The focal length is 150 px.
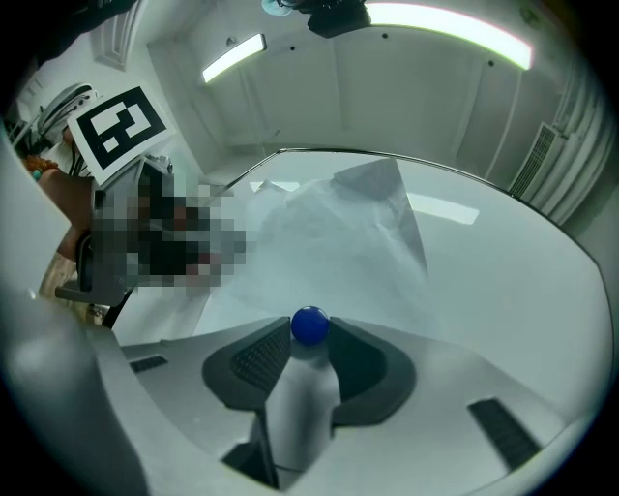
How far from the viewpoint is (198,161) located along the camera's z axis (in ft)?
7.47

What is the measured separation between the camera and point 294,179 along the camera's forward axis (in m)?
0.24

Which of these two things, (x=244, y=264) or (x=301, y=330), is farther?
(x=244, y=264)

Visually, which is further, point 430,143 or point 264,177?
point 430,143

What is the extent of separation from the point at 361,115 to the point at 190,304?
1981 millimetres

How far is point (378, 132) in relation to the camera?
4.250ft

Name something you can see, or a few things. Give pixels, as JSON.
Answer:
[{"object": "blue-tipped white cylinder", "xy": [302, 397]}]

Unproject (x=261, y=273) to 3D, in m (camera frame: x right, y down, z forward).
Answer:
(-0.048, 0.029, 0.142)

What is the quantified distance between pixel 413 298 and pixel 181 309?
0.23 m

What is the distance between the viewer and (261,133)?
2154mm

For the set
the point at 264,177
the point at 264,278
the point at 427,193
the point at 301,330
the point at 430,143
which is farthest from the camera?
the point at 430,143

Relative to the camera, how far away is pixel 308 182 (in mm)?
224

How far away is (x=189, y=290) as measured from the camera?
141 mm

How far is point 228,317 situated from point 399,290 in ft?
0.50

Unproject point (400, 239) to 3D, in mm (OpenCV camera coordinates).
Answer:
(95, -5, 137)

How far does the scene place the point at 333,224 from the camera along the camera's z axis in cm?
16.4

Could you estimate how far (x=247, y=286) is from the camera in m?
0.14
